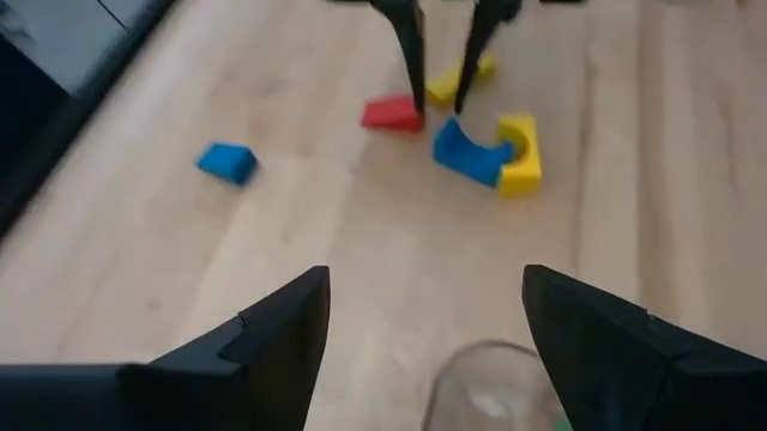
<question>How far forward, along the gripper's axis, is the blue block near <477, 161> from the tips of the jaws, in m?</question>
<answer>0.223 m</answer>
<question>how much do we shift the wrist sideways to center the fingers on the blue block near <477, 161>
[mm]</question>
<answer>64 mm to the right</answer>
